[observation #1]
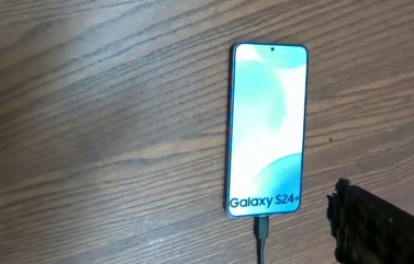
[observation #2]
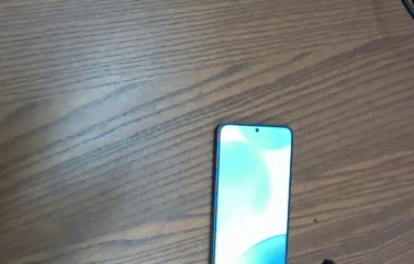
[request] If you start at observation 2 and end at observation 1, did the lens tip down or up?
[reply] Down
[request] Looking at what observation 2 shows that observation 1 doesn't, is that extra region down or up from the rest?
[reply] Up
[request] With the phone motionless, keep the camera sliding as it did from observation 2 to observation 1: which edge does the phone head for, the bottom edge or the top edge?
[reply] The top edge
